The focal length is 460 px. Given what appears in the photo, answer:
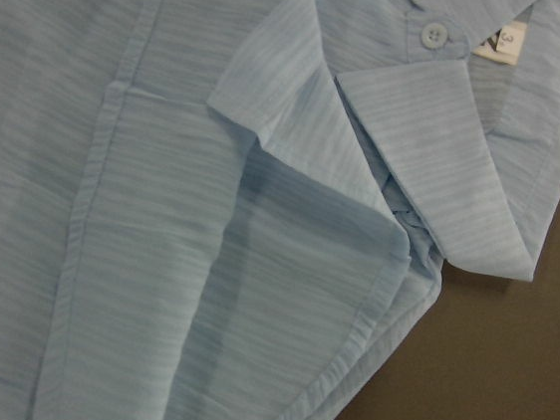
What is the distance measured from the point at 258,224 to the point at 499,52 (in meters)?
0.145

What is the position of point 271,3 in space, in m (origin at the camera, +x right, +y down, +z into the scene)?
(-0.004, -0.094, 0.211)

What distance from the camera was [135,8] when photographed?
0.671ft

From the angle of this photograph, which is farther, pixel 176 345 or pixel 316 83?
pixel 316 83

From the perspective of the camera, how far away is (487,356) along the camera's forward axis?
0.672ft

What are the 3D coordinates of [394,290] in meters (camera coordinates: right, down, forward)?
(0.050, 0.035, 0.200)

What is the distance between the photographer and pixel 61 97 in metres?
0.194

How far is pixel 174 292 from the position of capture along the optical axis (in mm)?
187

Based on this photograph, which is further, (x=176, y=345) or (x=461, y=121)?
(x=461, y=121)

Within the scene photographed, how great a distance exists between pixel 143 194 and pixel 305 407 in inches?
4.36

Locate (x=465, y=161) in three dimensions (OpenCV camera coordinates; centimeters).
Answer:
(8.6, -2.2, 21.4)

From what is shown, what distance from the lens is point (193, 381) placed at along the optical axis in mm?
184

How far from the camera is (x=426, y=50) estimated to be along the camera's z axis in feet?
0.722

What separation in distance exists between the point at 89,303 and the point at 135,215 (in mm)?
39

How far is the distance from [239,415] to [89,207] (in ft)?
0.341

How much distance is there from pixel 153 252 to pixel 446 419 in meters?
0.145

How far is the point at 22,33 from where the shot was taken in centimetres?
19.6

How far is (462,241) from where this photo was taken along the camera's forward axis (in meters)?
0.204

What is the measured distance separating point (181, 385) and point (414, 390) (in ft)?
0.324

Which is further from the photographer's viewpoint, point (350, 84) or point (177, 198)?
point (350, 84)

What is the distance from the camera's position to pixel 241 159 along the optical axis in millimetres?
200
